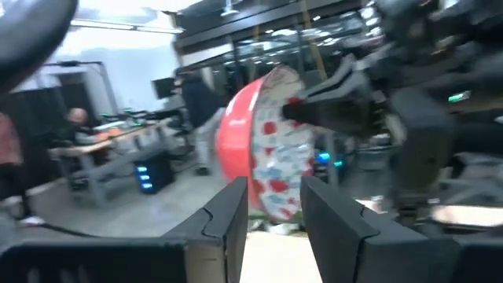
From the end effector fingertips to the held bowl at <267, 149> it is 134 mm.
